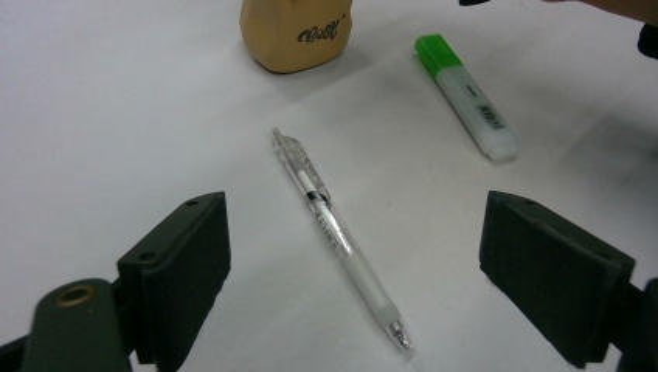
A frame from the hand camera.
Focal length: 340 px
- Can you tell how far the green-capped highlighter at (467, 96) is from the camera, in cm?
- Maybe 23.9 cm.
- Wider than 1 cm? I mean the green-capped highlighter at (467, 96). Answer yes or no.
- Yes.
